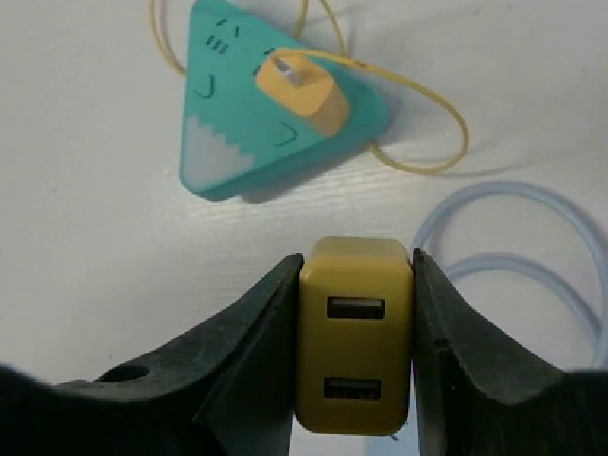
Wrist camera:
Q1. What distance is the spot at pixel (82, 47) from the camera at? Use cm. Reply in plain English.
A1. The distance between the lens and the spot at pixel (82, 47) is 47.2 cm.

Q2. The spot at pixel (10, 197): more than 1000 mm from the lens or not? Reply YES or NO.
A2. NO

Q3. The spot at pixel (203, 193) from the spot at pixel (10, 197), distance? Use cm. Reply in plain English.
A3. The spot at pixel (10, 197) lies at a distance from the spot at pixel (203, 193) of about 22.3 cm.

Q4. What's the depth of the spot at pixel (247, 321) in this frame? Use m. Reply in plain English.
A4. The spot at pixel (247, 321) lies at roughly 0.096 m from the camera.

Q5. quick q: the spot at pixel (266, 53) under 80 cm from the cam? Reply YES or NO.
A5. YES

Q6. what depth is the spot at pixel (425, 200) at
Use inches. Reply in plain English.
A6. The z-distance from the camera to the spot at pixel (425, 200) is 14.1 in.

